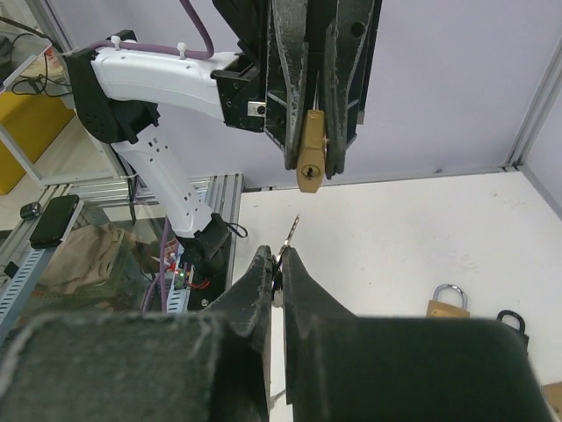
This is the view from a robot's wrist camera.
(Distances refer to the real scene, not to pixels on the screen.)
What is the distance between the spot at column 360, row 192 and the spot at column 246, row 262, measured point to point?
0.33 m.
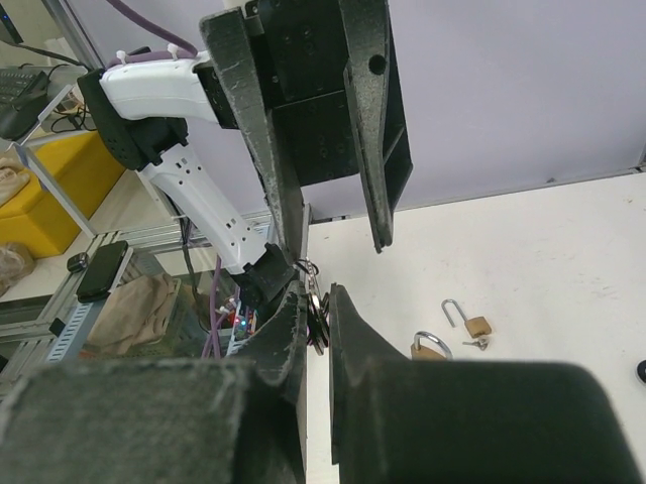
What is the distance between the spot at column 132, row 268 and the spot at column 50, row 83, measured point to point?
0.48 m.
